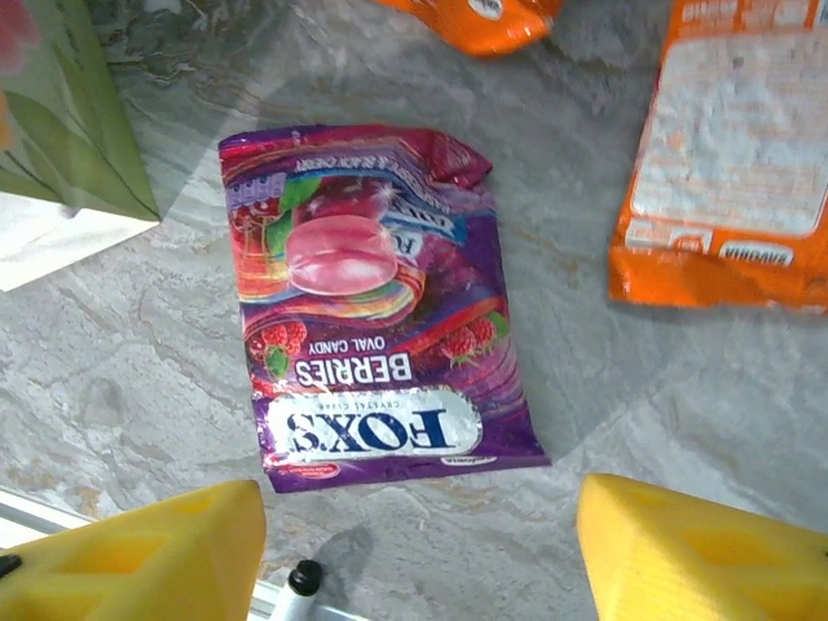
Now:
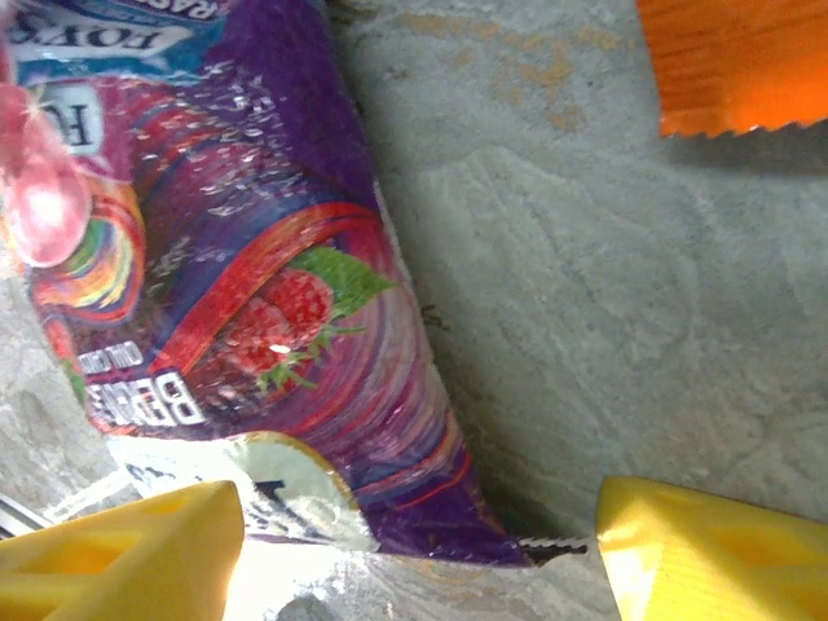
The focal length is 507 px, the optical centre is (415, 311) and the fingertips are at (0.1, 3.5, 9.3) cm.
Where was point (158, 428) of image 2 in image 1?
[367, 384]
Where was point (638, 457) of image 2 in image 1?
[579, 419]
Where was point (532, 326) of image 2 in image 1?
[545, 360]
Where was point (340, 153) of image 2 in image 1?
[499, 279]
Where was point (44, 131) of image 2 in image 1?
[386, 243]
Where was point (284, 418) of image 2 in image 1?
[455, 379]
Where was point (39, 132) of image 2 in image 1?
[381, 242]
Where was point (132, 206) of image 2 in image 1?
[422, 281]
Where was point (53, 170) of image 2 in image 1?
[379, 257]
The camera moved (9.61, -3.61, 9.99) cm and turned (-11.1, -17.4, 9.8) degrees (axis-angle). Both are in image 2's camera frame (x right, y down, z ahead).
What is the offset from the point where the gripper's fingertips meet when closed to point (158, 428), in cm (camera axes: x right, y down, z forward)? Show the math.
Same point in image 1: (367, 384)
Lens distortion: small
Without the rotation = (367, 384) rotated by (11.1, 17.4, -9.8) degrees = (527, 279)
Parallax in x = 527 − 158 = 369 px
Pixels from centre = 527 − 415 = 112 px
Depth = (focal length × move right − pixels from centre × move ahead) ÷ parallax = (507 × 9.61 − 112 × 9.99) ÷ 369 = (4872.27 − 1118.88) ÷ 369 = 3753.39 ÷ 369 = 10.2 cm
Right of the camera = (x − centre x) × depth ÷ focal length = (158 − 415) × 10.2 ÷ 507 = -5.2 cm
Down from the camera = (y − centre y) × depth ÷ focal length = (428 − 311) × 10.2 ÷ 507 = 2.4 cm
Offset = (right, down, depth) − fingertips = (-5.2, 2.4, 10.2) − (0.1, 3.5, 9.3) = (-5.3, -1.1, 0.9) cm
Would the fingertips close on that exact spot? no
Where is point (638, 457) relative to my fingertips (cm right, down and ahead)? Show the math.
Same point in image 1: (579, 419)
Lens distortion: small
Without the rotation = (579, 419) rotated by (11.1, 17.4, -9.8) degrees = (779, 280)
Parallax in y = 280 − 457 = -177 px
Pixels from centre = 280 − 311 = -31 px
Depth = (focal length × move down − pixels from centre × move ahead) ÷ parallax = (507 × (-3.61) − (-31) × 9.99) ÷ (-177) = (-1830.27 − (-309.69)) ÷ (-177) = -1520.58 ÷ (-177) = 8.6 cm
Right of the camera = (x − centre x) × depth ÷ focal length = (638 − 415) × 8.6 ÷ 507 = 3.8 cm
Down from the camera = (y − centre y) × depth ÷ focal length = (457 − 311) × 8.6 ÷ 507 = 2.5 cm
Offset = (right, down, depth) − fingertips = (3.8, 2.5, 8.6) − (0.1, 3.5, 9.3) = (3.7, -1.0, -0.7) cm
Would the fingertips close on that exact spot? maybe
